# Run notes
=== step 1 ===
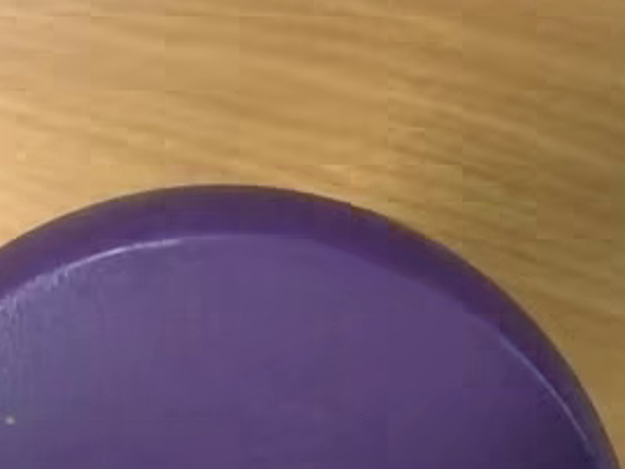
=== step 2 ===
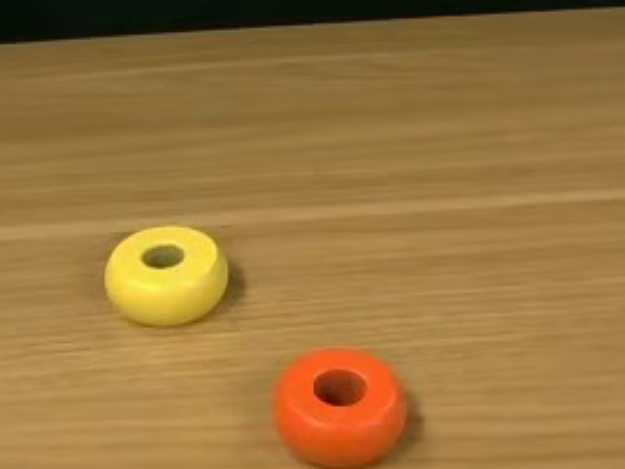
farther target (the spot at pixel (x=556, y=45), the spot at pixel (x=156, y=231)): The spot at pixel (x=556, y=45).
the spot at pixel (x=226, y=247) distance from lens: 398 millimetres.
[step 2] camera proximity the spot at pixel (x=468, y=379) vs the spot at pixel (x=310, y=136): The spot at pixel (x=468, y=379).
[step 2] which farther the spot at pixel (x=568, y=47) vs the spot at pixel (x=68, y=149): The spot at pixel (x=568, y=47).
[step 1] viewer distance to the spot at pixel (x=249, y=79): 249 millimetres.
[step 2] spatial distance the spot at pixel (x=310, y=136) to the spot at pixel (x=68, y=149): 128 millimetres.
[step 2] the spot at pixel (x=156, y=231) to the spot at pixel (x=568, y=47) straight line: 321 millimetres.
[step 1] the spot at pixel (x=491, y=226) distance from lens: 257 millimetres.
